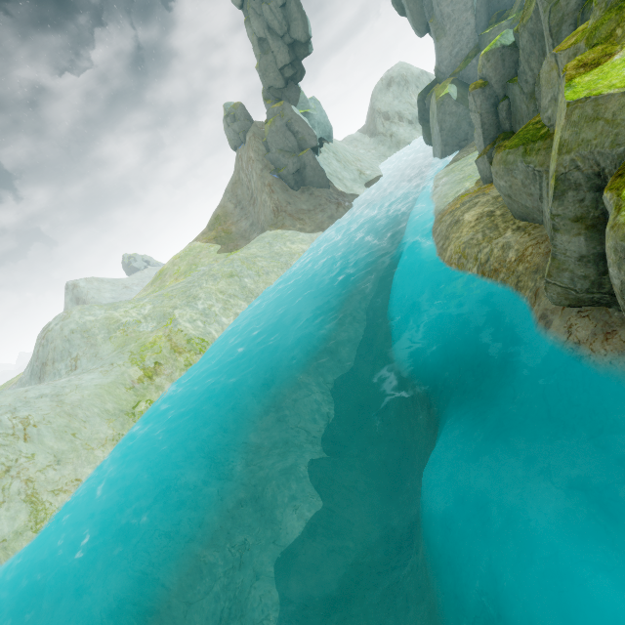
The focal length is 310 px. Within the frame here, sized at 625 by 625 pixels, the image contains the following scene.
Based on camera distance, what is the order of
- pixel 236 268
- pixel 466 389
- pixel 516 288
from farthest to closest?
pixel 236 268 → pixel 466 389 → pixel 516 288

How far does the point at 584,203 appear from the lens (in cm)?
572

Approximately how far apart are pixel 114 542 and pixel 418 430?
15.3m

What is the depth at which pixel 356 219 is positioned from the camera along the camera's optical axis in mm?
37312

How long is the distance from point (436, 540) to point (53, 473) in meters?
19.4

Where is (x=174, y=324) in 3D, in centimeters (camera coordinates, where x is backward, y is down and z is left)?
(-2498, 98, 1105)

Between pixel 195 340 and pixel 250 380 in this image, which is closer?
pixel 250 380

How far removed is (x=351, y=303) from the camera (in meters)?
28.1

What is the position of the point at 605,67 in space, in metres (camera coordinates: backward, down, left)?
(-5.48, -4.29, -5.15)

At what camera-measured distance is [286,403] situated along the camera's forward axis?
68.3 feet

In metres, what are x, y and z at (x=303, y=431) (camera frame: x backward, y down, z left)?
(-19.59, 7.44, 0.58)

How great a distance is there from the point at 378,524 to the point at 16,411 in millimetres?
21089

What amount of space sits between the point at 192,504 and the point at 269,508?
3874 mm

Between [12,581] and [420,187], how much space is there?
4687cm

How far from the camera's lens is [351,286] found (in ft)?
95.6

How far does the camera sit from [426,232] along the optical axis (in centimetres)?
1869

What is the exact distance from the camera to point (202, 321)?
25312 mm

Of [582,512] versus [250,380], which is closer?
[582,512]

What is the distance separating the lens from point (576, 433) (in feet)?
22.1

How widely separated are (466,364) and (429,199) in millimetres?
15334

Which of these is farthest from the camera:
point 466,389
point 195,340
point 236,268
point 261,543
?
point 236,268

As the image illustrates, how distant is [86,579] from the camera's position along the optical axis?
13.6 meters

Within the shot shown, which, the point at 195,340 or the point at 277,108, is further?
the point at 277,108
